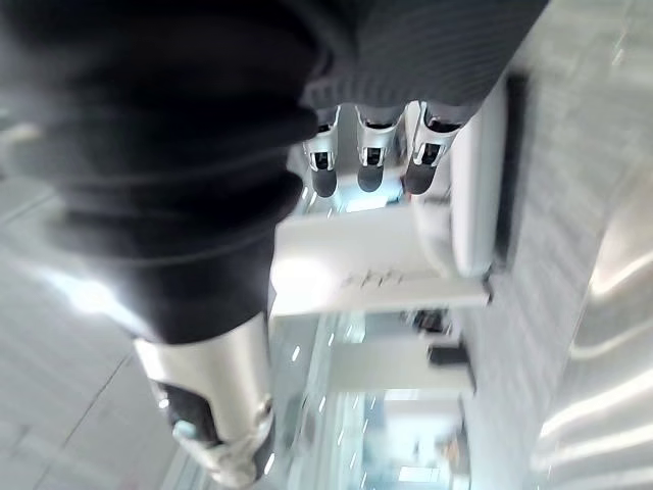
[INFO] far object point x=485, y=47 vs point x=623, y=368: point x=623, y=368
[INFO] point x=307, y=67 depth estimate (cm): 6.2
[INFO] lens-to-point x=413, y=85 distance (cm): 8.0
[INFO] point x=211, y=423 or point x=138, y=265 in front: point x=138, y=265
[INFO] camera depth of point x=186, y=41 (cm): 4.8
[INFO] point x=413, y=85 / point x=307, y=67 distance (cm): 3.3
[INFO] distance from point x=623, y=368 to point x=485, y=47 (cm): 30.2
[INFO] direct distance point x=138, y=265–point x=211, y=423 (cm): 5.4
